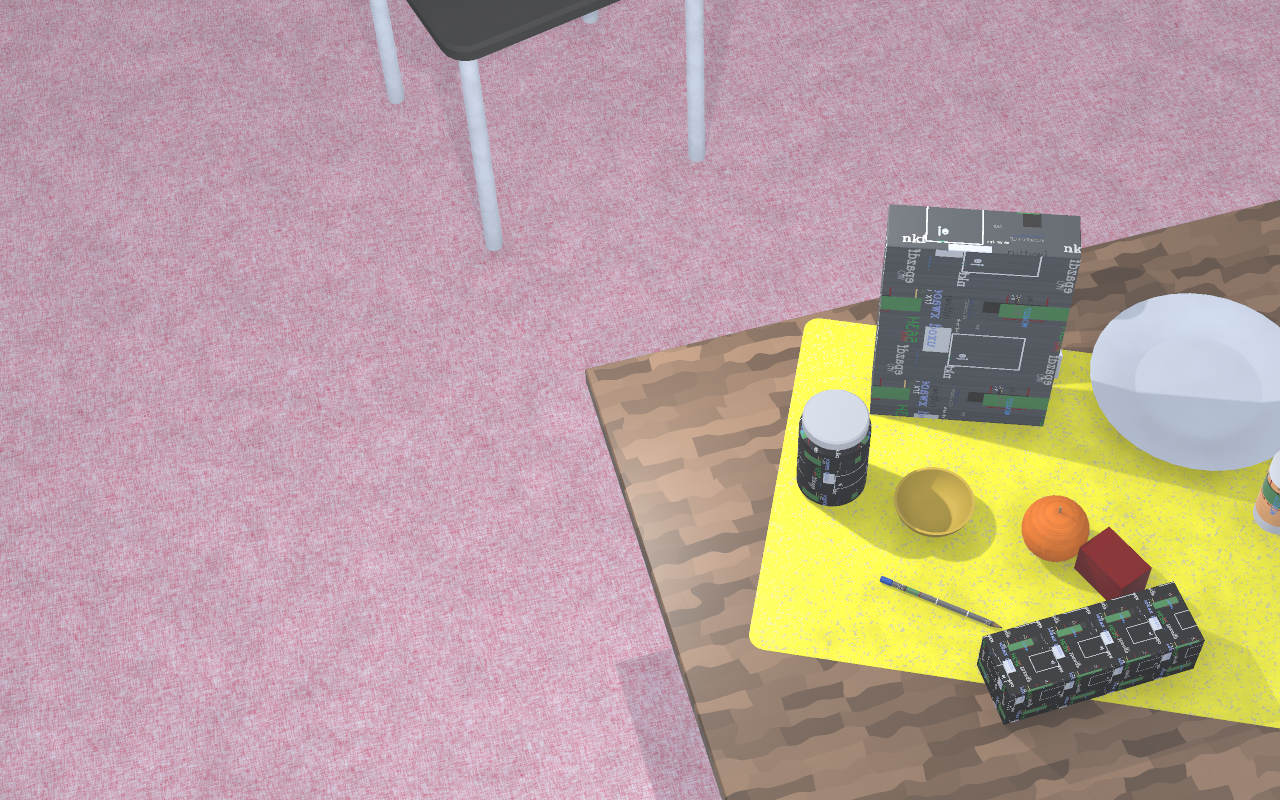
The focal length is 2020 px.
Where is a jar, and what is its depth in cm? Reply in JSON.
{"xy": [833, 447], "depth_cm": 211.8}
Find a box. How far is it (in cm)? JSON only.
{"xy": [972, 313], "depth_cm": 211.2}
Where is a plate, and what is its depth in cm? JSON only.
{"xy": [1192, 380], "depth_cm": 228.8}
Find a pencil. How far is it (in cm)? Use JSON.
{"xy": [938, 602], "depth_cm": 213.2}
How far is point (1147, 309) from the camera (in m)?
2.333
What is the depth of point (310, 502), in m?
3.024
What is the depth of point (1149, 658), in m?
2.029
